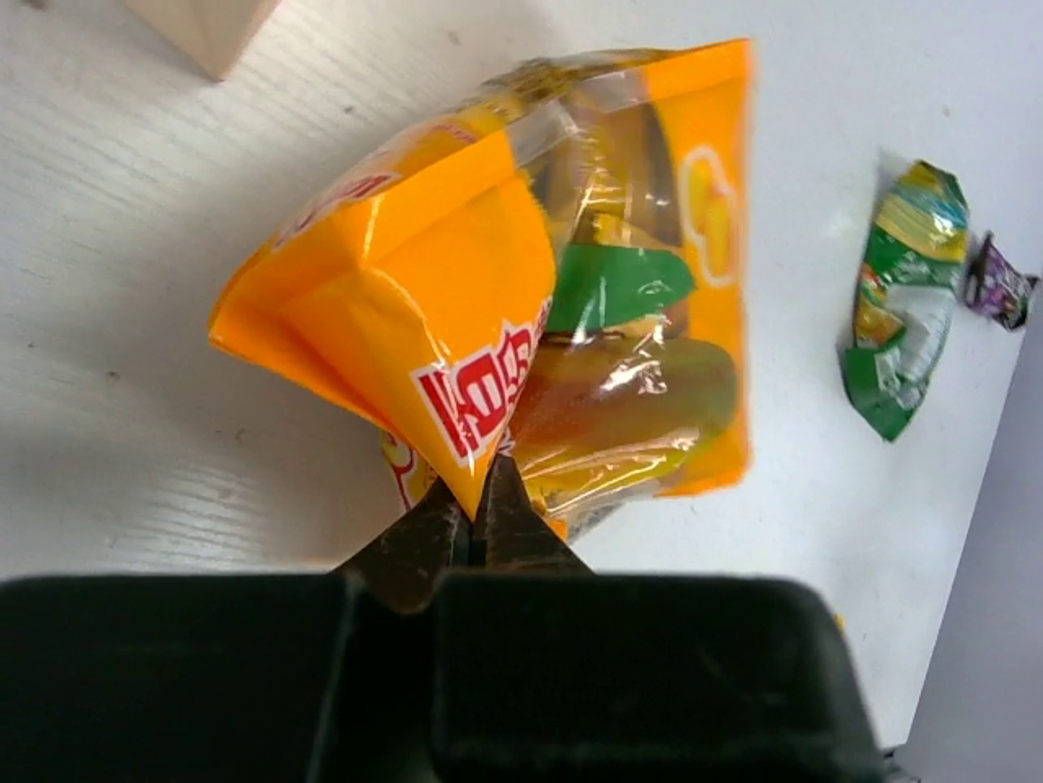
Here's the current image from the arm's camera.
How wide does the hand have to open to take the green snack bag in centimetres?
Answer:
5.9 cm
how long is the green snack bag actually, not in the image
Use centimetres.
Answer:
17.2 cm
